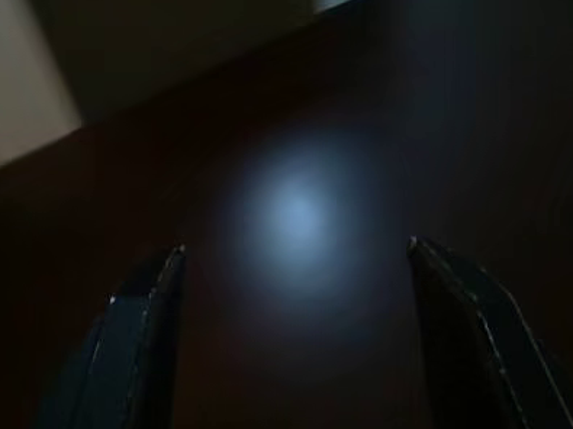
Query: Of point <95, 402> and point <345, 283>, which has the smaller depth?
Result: point <95, 402>
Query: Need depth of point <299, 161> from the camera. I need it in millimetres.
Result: 439 mm
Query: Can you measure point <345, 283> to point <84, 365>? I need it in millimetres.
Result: 274 mm
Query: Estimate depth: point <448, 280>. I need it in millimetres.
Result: 95 mm
